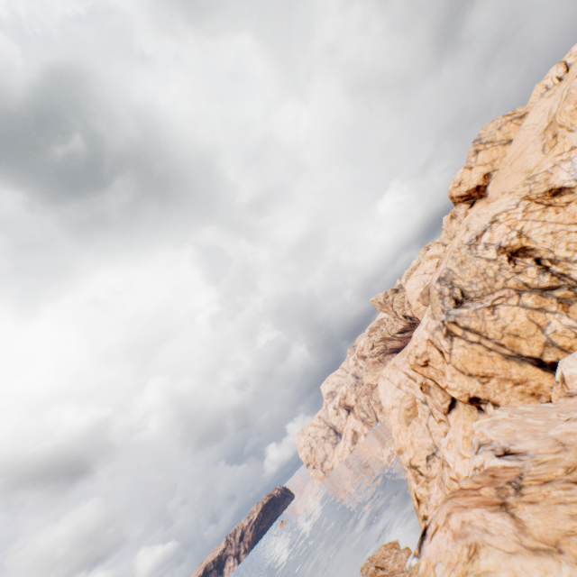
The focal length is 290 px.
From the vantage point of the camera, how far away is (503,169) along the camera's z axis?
117 ft

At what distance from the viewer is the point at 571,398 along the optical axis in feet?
50.7

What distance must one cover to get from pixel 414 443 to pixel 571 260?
40929 millimetres

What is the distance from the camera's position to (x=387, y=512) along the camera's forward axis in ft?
196

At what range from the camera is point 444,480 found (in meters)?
32.9

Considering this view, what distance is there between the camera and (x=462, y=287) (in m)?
28.3

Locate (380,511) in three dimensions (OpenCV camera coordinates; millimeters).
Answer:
(19993, 48751, 63031)

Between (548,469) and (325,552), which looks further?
(325,552)

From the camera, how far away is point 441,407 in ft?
116

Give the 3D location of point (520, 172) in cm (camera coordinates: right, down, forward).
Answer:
(2593, -1294, 3222)

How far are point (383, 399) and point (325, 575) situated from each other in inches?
1550

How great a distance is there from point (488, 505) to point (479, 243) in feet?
74.7

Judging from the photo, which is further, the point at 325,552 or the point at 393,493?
the point at 325,552

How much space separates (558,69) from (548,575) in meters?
67.9

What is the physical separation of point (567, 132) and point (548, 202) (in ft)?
25.2

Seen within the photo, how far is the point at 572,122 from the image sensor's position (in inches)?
1000

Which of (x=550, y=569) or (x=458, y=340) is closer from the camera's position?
(x=550, y=569)

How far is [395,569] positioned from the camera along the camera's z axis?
136 ft

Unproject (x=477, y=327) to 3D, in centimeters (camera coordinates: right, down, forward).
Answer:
(1719, 357, 2625)

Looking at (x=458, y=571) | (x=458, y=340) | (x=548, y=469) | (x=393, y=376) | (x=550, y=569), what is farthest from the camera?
(x=393, y=376)

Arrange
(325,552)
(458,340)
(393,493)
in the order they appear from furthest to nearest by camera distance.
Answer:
(325,552) → (393,493) → (458,340)

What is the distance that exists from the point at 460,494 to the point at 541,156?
1329 inches

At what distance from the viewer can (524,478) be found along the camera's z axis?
35.8ft
